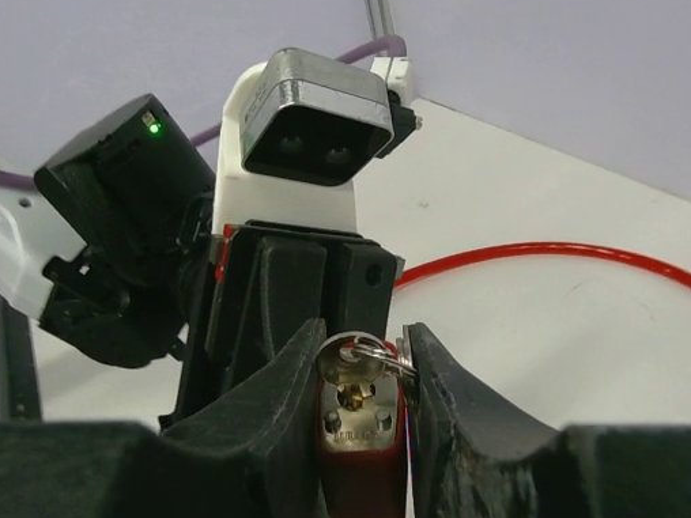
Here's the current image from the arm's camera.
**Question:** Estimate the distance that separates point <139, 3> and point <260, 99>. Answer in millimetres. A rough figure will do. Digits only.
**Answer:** 694

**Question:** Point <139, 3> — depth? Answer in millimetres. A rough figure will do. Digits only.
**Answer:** 740

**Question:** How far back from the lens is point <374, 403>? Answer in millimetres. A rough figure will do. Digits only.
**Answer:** 112

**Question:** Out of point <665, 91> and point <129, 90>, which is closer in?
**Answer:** point <665, 91>

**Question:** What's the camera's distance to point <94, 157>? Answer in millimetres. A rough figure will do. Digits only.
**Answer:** 220

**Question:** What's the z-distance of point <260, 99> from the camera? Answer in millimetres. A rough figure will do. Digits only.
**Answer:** 168

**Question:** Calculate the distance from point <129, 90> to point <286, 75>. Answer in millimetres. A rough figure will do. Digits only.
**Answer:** 715

